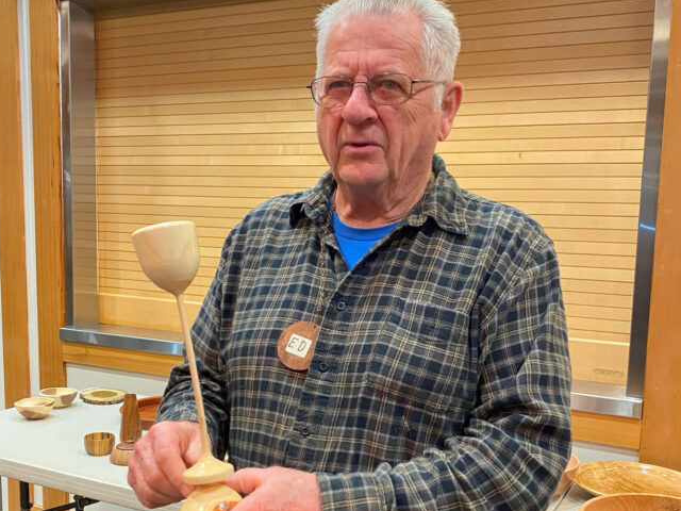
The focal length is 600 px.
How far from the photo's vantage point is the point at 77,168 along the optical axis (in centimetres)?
286

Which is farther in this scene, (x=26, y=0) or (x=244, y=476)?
(x=26, y=0)

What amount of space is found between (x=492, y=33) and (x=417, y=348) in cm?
159

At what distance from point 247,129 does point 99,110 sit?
875mm

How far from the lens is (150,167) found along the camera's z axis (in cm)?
288

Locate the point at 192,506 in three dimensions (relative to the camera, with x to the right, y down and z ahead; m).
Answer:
(-0.19, 0.32, 0.76)

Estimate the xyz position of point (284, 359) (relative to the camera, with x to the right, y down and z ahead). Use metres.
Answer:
(-0.10, 0.18, 1.02)

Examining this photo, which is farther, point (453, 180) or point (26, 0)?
point (26, 0)

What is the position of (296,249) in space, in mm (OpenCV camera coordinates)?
(-83, -11, 1128)

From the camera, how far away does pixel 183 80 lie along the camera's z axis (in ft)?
9.03

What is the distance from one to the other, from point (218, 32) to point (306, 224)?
1.83 m

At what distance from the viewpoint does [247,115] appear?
2626 mm

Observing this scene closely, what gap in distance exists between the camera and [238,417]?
107cm

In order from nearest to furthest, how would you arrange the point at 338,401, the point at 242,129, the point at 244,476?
the point at 244,476 → the point at 338,401 → the point at 242,129

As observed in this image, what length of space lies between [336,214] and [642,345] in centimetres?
126

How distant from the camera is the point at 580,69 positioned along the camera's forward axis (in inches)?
80.5

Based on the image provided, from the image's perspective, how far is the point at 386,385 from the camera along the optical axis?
36.9 inches

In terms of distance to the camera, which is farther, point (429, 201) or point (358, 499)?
point (429, 201)

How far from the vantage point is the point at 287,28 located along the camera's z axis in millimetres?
2513

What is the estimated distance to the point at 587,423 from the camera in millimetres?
1941

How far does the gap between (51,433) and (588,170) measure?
203 cm

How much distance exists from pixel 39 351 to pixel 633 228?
267 cm

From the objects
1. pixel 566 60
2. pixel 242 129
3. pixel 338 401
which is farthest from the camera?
pixel 242 129
